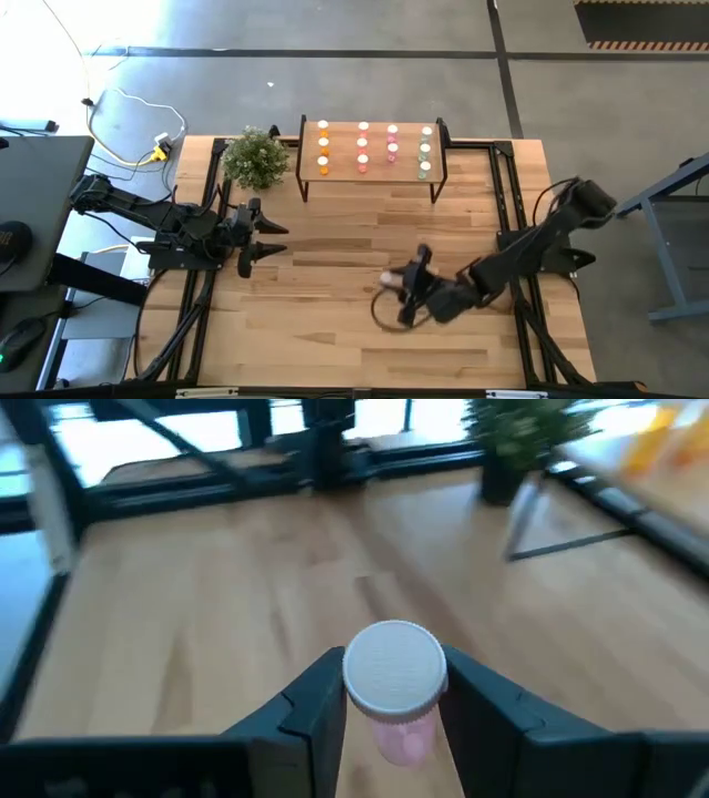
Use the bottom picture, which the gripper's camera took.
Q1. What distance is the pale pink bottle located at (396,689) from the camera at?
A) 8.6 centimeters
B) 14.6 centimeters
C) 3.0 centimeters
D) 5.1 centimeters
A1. A)

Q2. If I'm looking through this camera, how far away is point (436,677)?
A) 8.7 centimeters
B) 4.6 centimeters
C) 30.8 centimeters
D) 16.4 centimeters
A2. A)

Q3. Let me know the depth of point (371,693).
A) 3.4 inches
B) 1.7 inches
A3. A)

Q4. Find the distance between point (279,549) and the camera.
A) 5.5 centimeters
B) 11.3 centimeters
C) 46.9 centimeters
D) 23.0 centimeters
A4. C)

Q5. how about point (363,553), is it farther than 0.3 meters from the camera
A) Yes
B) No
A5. A)

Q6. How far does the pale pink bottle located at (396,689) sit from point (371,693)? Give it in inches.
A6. 0.2 inches

